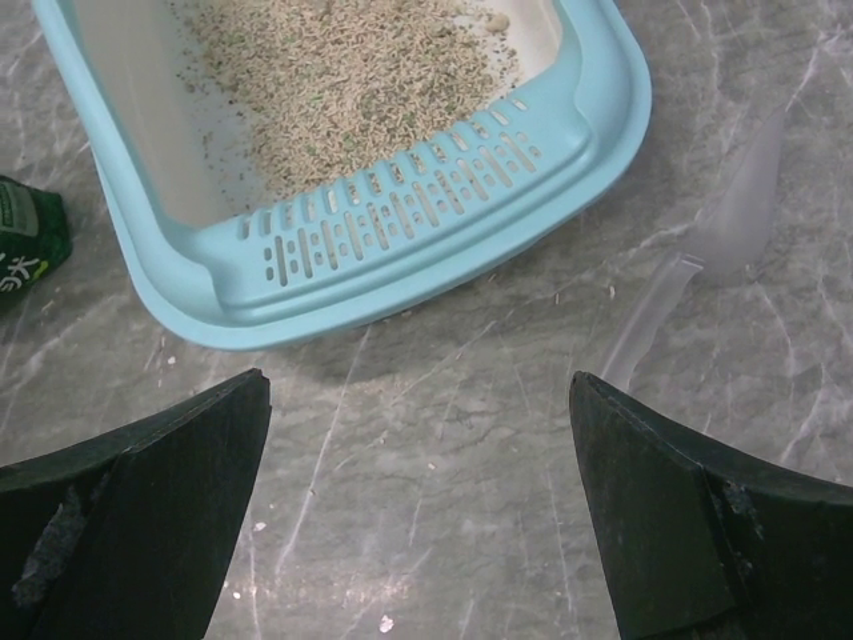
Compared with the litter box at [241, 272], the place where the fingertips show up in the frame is lower.
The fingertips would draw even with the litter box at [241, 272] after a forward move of 12 centimeters.
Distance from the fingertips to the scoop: 30 centimeters.
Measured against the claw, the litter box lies left.
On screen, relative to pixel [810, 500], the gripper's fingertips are higher.
